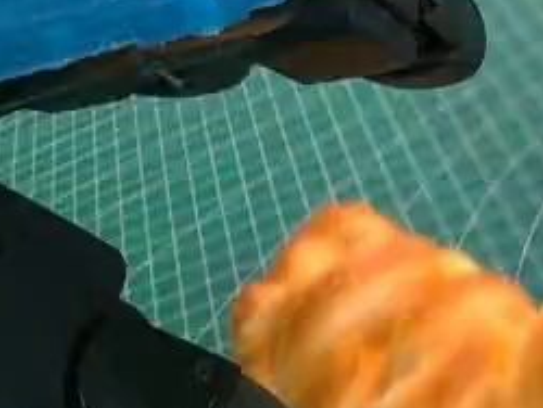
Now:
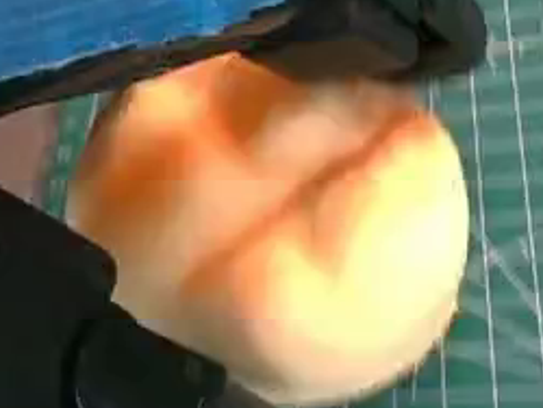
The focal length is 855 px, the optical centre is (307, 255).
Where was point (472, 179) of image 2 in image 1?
out of view
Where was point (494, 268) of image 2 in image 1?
out of view
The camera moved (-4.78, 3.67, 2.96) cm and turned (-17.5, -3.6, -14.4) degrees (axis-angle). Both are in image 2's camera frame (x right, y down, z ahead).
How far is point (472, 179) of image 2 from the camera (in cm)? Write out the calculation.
In image 1: out of view, so can't triangulate
Depth by eye ≈ 18.8 cm
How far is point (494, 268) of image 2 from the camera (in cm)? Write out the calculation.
In image 1: out of view, so can't triangulate
Depth by eye ≈ 17.7 cm
